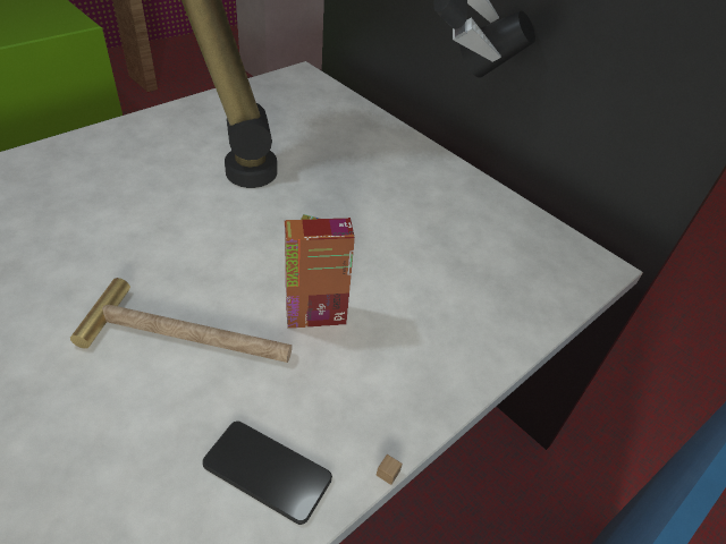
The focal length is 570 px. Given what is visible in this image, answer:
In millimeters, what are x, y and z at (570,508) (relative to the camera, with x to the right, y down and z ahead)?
(494, 564, 1367)

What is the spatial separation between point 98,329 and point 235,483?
0.295m

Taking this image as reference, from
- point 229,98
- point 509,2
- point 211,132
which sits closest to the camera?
point 229,98

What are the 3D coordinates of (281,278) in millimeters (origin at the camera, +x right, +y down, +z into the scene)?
(-126, 10, 890)

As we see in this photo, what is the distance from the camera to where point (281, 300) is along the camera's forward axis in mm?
857

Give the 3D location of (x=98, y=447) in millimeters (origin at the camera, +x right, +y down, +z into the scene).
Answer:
(-310, 205, 672)

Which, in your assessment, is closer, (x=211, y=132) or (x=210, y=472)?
(x=210, y=472)

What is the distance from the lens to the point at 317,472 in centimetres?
66.4

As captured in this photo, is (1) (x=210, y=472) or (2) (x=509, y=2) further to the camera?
(2) (x=509, y=2)

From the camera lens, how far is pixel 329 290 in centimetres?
77.7

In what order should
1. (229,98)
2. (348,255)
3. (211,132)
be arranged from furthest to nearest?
(211,132), (229,98), (348,255)

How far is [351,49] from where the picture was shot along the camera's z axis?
137.2 cm

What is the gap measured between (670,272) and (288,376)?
171.0cm

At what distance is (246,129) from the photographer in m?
0.963

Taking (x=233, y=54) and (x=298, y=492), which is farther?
(x=233, y=54)

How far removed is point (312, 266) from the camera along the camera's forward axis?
2.427ft

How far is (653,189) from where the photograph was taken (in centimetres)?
95.7

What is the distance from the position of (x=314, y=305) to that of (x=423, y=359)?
0.170m

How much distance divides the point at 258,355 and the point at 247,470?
0.532 feet

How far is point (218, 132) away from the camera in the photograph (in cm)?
116.6

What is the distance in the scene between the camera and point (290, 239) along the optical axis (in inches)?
27.63

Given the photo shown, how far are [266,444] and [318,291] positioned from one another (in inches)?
8.22

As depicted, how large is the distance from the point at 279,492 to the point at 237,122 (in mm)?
606
